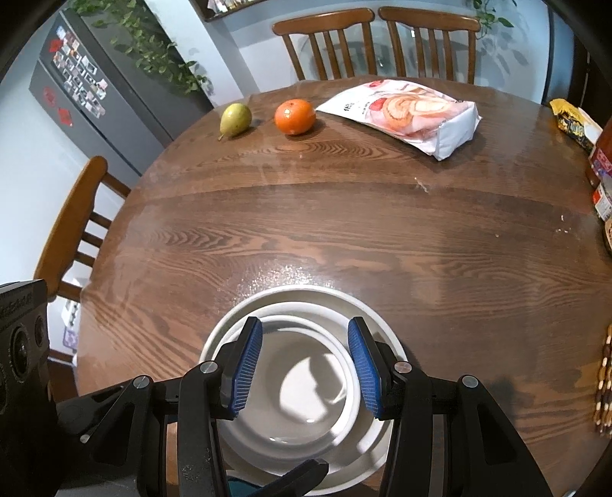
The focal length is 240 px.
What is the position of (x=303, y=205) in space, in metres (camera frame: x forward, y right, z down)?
(0.252, 0.000, -0.060)

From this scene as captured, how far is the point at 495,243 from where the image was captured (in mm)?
170

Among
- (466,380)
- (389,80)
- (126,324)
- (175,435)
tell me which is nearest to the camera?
(466,380)

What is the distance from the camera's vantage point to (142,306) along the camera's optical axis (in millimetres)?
265

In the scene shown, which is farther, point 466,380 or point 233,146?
point 233,146

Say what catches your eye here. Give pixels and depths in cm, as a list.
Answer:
- table (344, 229): 22.4 cm
- small white bowl (306, 401): 13.1 cm
- snack bag (406, 115): 20.9 cm
- orange (295, 117): 28.3 cm
- wider bowl (306, 296): 14.4 cm

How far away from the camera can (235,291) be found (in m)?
0.23

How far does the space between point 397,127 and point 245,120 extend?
0.26 m

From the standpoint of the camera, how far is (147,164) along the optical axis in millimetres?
1082

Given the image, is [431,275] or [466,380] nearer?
[466,380]

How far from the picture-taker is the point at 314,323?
0.12 metres

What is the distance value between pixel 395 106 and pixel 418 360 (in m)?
0.27

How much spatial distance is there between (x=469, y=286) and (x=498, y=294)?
3.1 centimetres

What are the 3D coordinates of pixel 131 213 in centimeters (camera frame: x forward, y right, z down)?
(39.1, -36.2, -9.9)

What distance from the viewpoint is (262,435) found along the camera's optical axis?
10.5 cm

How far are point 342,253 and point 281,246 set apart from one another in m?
0.06

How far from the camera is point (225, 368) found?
75 mm

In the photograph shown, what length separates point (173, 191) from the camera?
361 millimetres
